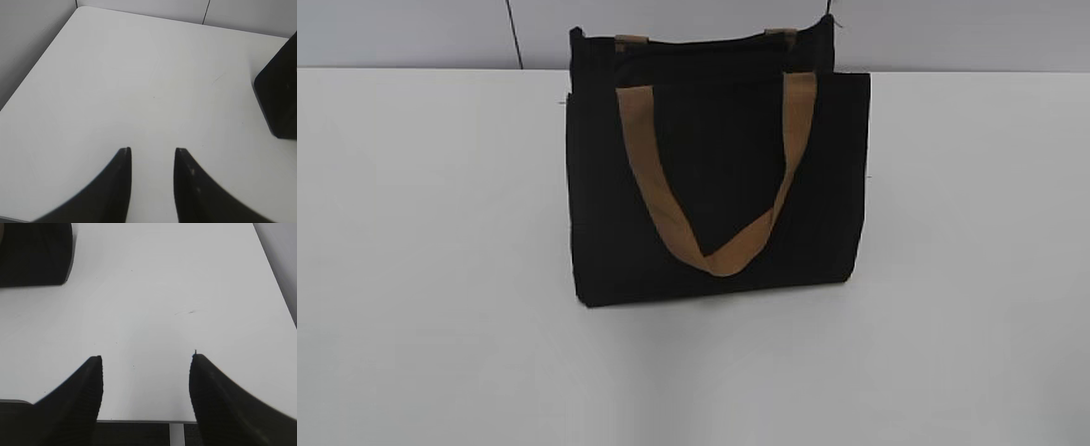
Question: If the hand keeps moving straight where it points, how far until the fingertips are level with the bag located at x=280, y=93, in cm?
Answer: 29.1

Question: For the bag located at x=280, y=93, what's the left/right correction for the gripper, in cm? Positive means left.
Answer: -23.2

